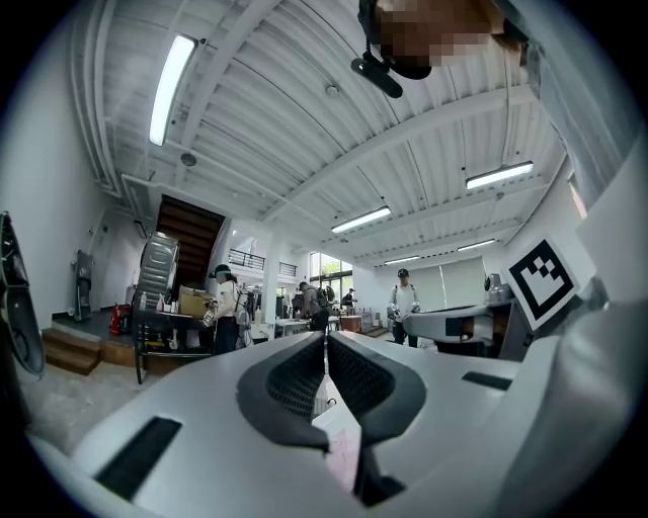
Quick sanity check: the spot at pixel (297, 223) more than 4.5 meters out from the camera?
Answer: No
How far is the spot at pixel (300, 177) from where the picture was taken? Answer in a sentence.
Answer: From the lens, the spot at pixel (300, 177) is about 2.11 meters away.
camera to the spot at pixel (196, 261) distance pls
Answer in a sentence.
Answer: From the viewpoint of this photo, the spot at pixel (196, 261) is 3.07 meters away.
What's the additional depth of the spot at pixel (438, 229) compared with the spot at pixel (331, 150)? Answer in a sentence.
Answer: Relative to the camera, the spot at pixel (438, 229) is deeper than the spot at pixel (331, 150) by 1.75 meters.
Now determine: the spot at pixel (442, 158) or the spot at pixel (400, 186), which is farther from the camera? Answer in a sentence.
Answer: Of the spot at pixel (442, 158) and the spot at pixel (400, 186), the more remote from the camera is the spot at pixel (400, 186).
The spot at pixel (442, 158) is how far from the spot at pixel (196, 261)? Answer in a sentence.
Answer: The spot at pixel (196, 261) and the spot at pixel (442, 158) sit about 5.14 meters from each other.
